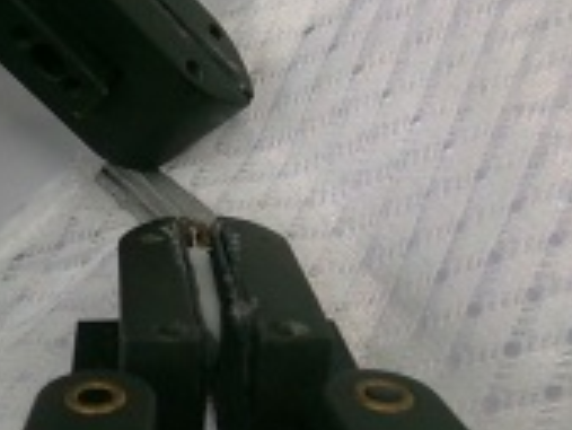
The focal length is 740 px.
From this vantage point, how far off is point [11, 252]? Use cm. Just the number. 13.0
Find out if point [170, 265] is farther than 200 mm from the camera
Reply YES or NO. NO.
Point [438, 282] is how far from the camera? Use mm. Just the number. 112
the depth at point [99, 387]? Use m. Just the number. 0.068
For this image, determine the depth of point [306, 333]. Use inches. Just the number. 2.9
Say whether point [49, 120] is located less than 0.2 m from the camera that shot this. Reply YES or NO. YES.
